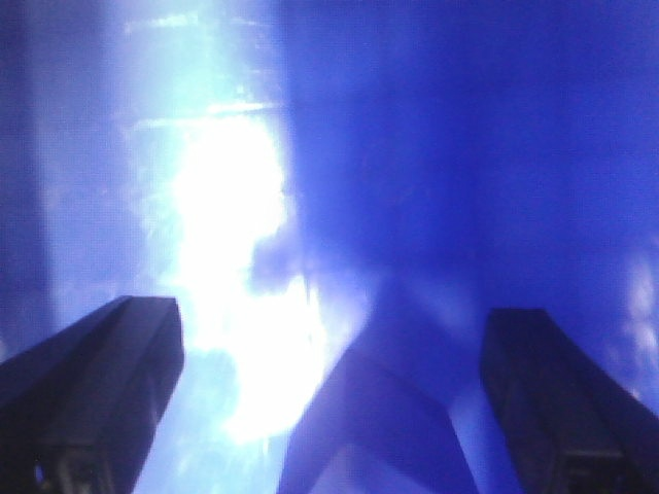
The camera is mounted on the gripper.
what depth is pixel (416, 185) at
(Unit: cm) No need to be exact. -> It's roughly 17 cm from the lens.
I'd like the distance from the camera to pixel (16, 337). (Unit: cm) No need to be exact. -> The depth is 19 cm.
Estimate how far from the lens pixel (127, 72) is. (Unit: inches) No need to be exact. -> Pixel (127, 72) sits about 7 in away.
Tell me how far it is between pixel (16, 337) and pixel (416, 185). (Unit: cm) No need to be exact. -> I get 15 cm.
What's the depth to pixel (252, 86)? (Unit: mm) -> Estimated at 177 mm.
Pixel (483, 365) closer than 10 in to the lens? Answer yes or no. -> Yes.
